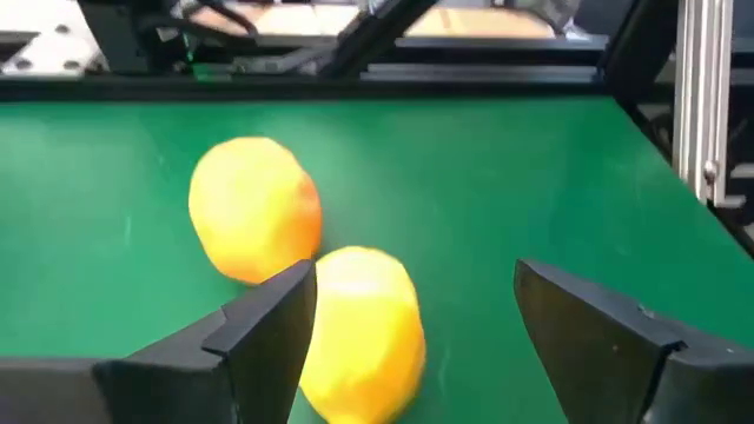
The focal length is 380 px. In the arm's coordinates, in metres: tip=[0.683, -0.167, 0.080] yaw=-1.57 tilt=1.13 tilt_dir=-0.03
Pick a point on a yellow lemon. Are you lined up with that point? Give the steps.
Yellow lemon: at (366, 336)
Where the gripper would land if lowered straight down: (407, 322)
Offset right in the picture ≈ -0.013 m
Offset up in the picture ≈ -0.006 m
Picture right, in the arm's axes = (cos(yaw), sin(yaw)) = (cos(-1.57), sin(-1.57)) = (0.001, -1.000)
Picture up, in the arm's axes = (-sin(yaw), cos(yaw)) = (1.000, 0.001)
Move = offset right * picture right + offset up * picture up = -0.013 * (0.001, -1.000) + (-0.006) * (1.000, 0.001) = (-0.006, 0.013) m
Goal = tip + move = (0.683, -0.167) + (-0.006, 0.013) = (0.677, -0.154) m
Length of the move = sqrt((-0.006)^2 + 0.013^2) = 0.014 m
Lined up (within 0.02 m)? 0.014 < 0.02, so yes
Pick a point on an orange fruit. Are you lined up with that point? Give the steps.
Orange fruit: at (253, 224)
Where the gripper would land if lowered straight down: (407, 322)
Offset right in the picture ≈ -0.059 m
Offset up in the picture ≈ 0.040 m
Picture right, in the arm's axes = (cos(yaw), sin(yaw)) = (cos(-1.57), sin(-1.57)) = (0.001, -1.000)
Picture up, in the arm's axes = (-sin(yaw), cos(yaw)) = (1.000, 0.001)
Move = offset right * picture right + offset up * picture up = -0.059 * (0.001, -1.000) + 0.040 * (1.000, 0.001) = (0.040, 0.059) m
Goal = tip + move = (0.683, -0.167) + (0.040, 0.059) = (0.723, -0.108) m
Length of the move = sqrt(0.040^2 + 0.059^2) = 0.071 m
Lined up (within 0.02 m)? 0.071 >= 0.02, so no
